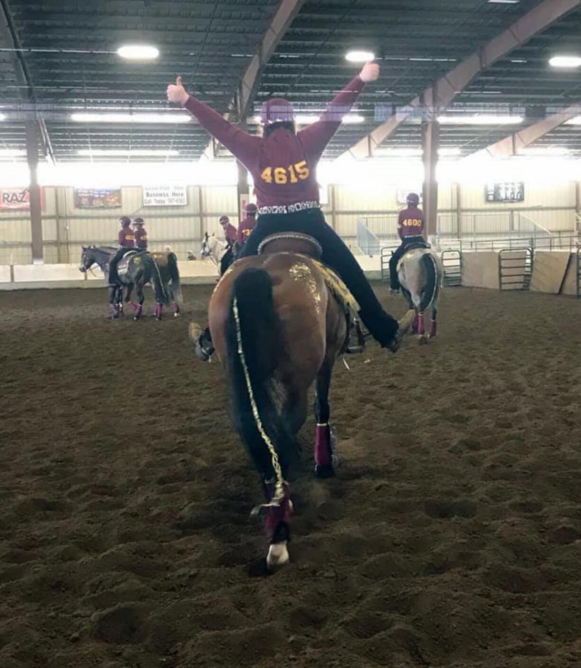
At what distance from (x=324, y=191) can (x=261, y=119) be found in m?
33.1

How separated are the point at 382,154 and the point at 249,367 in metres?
32.3

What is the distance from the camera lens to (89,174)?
109 feet

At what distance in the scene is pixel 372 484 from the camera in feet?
14.1

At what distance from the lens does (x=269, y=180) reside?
13.2ft

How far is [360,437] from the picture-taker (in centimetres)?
537

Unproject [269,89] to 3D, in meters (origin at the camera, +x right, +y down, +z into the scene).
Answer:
(-0.68, -8.08, 22.36)

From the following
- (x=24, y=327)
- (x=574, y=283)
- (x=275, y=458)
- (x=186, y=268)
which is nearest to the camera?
(x=275, y=458)

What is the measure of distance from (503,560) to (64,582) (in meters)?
2.05

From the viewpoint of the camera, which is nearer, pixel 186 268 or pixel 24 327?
pixel 24 327

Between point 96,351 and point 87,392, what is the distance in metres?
2.95

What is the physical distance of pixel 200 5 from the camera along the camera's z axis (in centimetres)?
1611

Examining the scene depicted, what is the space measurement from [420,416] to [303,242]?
2531 mm

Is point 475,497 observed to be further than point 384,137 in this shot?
No

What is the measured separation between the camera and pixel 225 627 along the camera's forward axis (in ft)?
8.80

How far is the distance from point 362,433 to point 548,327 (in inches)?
279

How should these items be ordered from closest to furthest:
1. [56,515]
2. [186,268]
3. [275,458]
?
[275,458], [56,515], [186,268]

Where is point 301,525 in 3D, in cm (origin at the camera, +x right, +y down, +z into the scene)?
(6, 105, 370)

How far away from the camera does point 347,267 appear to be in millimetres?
4211

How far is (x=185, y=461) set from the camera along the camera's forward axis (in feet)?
16.0

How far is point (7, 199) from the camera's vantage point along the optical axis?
34.2 m

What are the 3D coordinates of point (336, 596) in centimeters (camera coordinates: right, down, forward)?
(20, 113, 292)

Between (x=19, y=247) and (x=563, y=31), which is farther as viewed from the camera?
(x=19, y=247)
